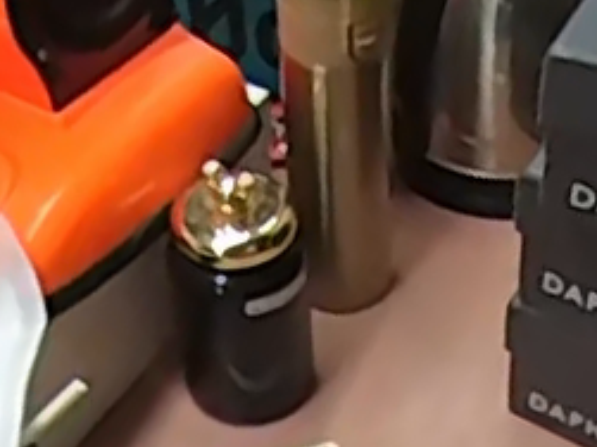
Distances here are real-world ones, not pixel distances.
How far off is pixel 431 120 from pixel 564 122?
0.30 meters

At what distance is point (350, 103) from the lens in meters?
0.79

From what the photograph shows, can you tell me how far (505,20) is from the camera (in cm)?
89.1

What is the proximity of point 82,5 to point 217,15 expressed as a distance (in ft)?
0.96

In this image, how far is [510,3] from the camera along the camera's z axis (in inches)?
34.82

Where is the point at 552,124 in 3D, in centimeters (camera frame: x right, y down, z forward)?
(11.2, -4.3, 60.7)

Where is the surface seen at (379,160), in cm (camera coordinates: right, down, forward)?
(4.9, -3.8, 83.7)

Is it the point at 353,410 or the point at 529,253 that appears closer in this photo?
the point at 529,253

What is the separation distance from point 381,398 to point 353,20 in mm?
231

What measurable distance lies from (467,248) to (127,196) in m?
0.27

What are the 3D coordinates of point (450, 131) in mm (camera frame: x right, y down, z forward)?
(100, -60, 903)

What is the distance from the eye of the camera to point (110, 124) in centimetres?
74.7

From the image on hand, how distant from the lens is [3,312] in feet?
2.26

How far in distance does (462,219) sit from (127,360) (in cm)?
25.0

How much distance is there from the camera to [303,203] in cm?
83.9

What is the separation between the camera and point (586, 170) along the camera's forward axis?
0.61 metres

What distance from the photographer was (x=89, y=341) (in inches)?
31.84

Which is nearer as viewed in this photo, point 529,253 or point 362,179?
point 529,253

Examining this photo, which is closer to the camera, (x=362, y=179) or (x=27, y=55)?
(x=27, y=55)

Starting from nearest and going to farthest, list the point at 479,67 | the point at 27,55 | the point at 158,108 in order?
the point at 27,55 → the point at 158,108 → the point at 479,67

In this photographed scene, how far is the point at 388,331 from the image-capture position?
2.802 feet

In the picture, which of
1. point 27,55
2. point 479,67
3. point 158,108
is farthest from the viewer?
point 479,67

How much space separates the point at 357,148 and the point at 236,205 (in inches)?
4.71
